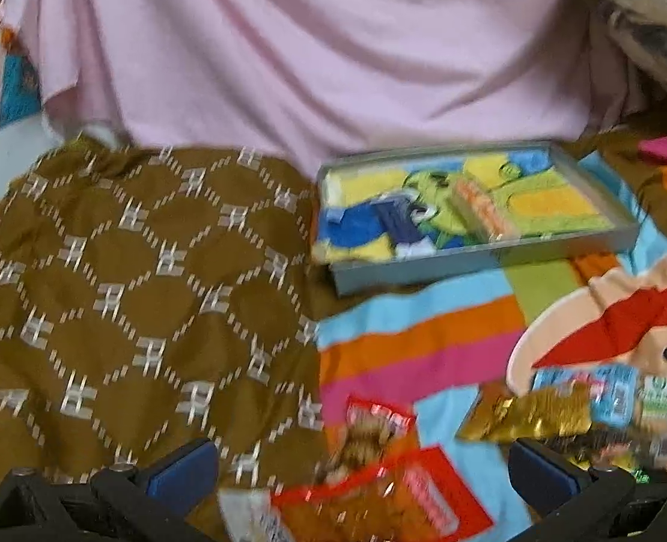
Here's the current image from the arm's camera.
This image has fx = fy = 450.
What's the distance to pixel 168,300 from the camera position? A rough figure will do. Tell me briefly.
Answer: Maybe 0.38 m.
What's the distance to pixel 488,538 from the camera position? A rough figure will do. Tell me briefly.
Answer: Maybe 0.23 m.
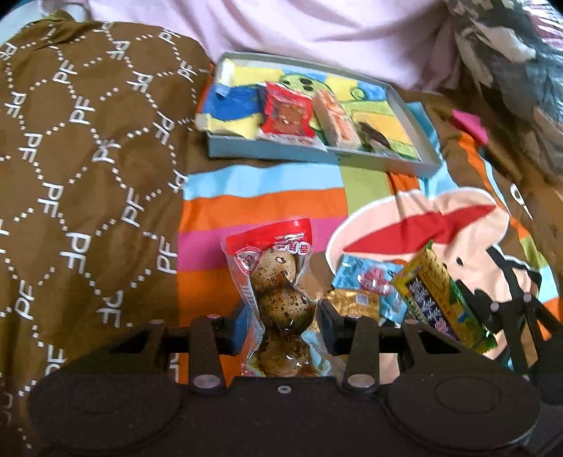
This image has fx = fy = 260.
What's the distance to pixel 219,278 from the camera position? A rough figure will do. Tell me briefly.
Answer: Maybe 0.25 m.
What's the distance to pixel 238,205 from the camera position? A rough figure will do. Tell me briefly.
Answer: Maybe 0.28 m.
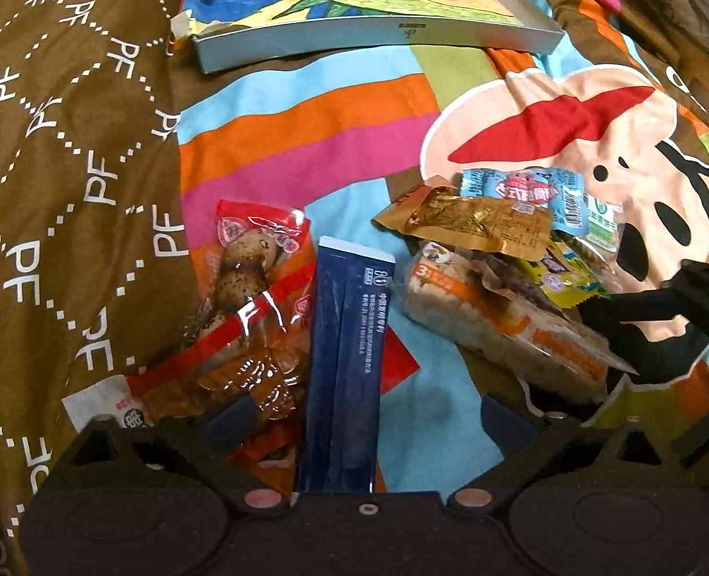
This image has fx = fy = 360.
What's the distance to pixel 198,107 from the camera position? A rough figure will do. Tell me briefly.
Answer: Maybe 0.23 m.
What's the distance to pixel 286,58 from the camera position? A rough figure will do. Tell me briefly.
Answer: Maybe 0.24 m.
